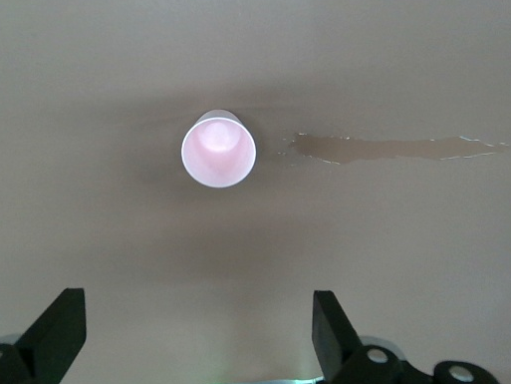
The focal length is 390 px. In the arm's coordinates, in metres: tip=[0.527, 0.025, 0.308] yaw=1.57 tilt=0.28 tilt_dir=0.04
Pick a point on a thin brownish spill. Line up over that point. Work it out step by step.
Thin brownish spill: at (329, 149)
Going straight down, the gripper lands at: (212, 115)
Gap right in the picture ≈ 0.145 m
Gap up in the picture ≈ -0.056 m
Picture right, in the arm's axes = (cos(yaw), sin(yaw)) = (cos(1.57), sin(1.57)) = (0.001, 1.000)
Picture up, in the arm's axes = (-sin(yaw), cos(yaw)) = (-1.000, 0.001)
Move = gap right × picture right + gap up × picture up = 0.145 × (0.001, 1.000) + (-0.056) × (-1.000, 0.001) = (0.056, 0.145) m
New position = tip + move = (0.527, 0.025) + (0.056, 0.145) = (0.583, 0.170) m
Length of the move = √(0.056² + 0.145²) = 0.155 m
Already lined up (within 0.02 m)? 0.155 ≥ 0.02, so no
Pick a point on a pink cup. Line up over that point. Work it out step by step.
Pink cup: at (218, 146)
Going straight down, the gripper lands at: (212, 115)
Gap right in the picture ≈ 0.006 m
Gap up in the picture ≈ -0.046 m
Picture right, in the arm's axes = (cos(yaw), sin(yaw)) = (cos(1.57), sin(1.57)) = (0.001, 1.000)
Picture up, in the arm's axes = (-sin(yaw), cos(yaw)) = (-1.000, 0.001)
Move = gap right × picture right + gap up × picture up = 0.006 × (0.001, 1.000) + (-0.046) × (-1.000, 0.001) = (0.046, 0.006) m
New position = tip + move = (0.527, 0.025) + (0.046, 0.006) = (0.573, 0.031) m
Length of the move = √(0.046² + 0.006²) = 0.046 m
Already lined up (within 0.02 m)? 0.046 ≥ 0.02, so no
